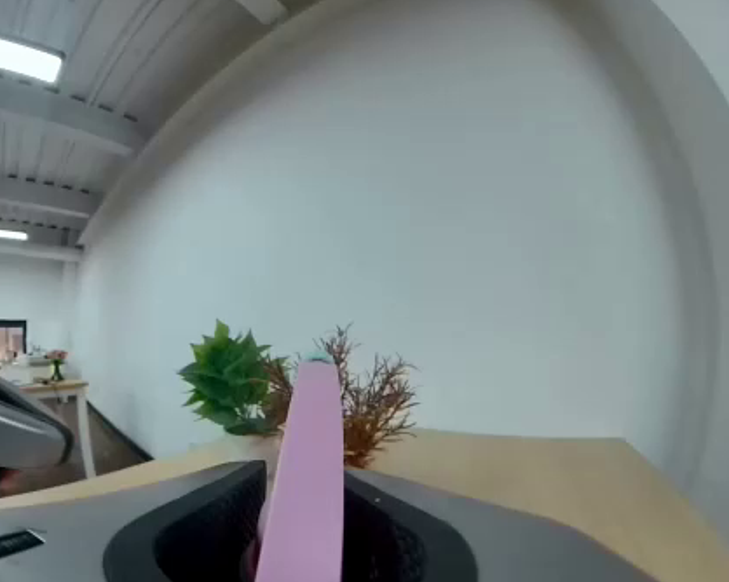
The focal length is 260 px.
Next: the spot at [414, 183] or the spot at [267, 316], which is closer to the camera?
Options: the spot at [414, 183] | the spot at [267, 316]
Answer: the spot at [414, 183]
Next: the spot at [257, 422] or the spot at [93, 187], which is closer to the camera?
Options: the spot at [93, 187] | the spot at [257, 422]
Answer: the spot at [257, 422]
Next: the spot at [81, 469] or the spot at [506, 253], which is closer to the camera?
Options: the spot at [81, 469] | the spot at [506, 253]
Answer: the spot at [506, 253]
